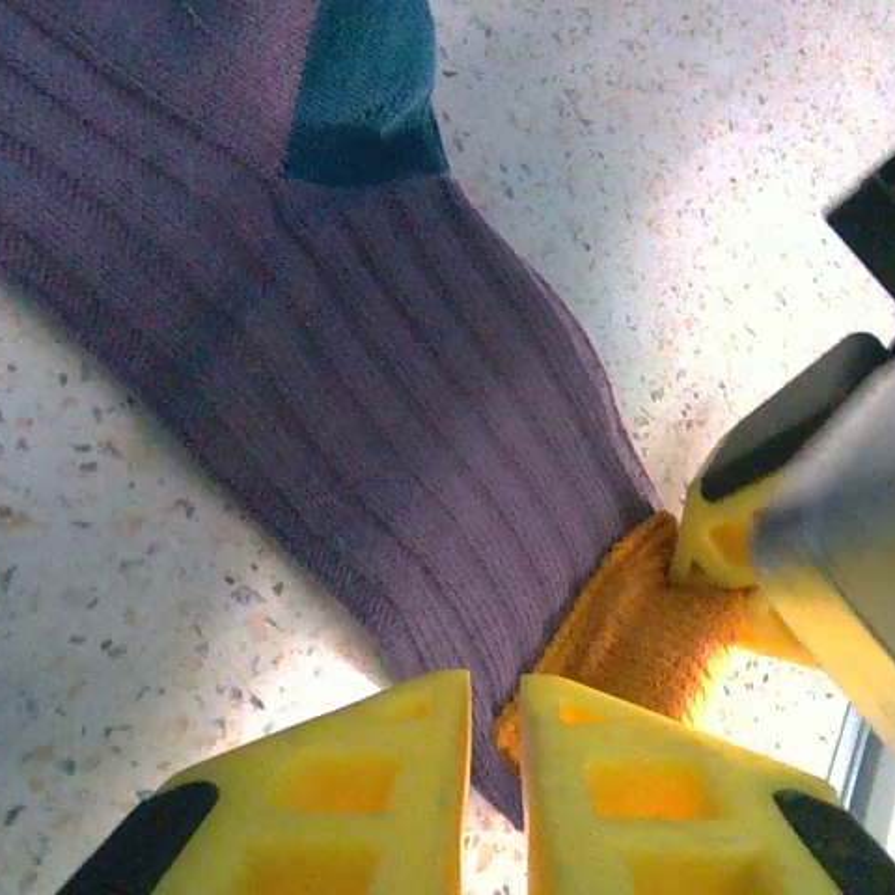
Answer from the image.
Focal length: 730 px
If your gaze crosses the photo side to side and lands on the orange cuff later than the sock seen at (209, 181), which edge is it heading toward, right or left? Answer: right
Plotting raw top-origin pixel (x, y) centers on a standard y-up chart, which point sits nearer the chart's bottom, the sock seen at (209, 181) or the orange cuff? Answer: the sock
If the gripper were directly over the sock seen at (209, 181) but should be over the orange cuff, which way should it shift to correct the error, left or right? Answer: right
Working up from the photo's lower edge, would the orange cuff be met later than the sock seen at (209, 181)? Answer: no
